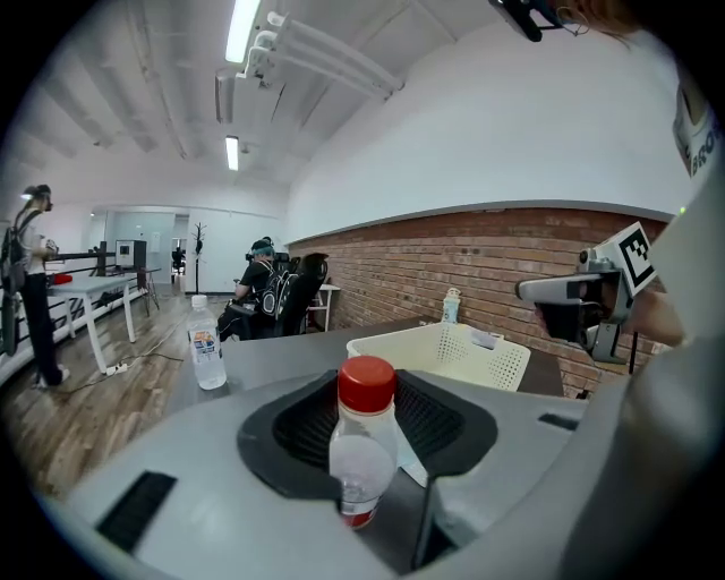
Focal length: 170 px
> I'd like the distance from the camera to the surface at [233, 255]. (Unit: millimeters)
3689 mm
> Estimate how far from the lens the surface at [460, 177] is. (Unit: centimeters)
79.5 cm
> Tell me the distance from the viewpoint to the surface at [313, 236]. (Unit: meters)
2.540 m
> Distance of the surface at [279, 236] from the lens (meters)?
4.333 m
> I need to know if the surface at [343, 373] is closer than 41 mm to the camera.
no
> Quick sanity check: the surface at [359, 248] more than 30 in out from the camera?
yes
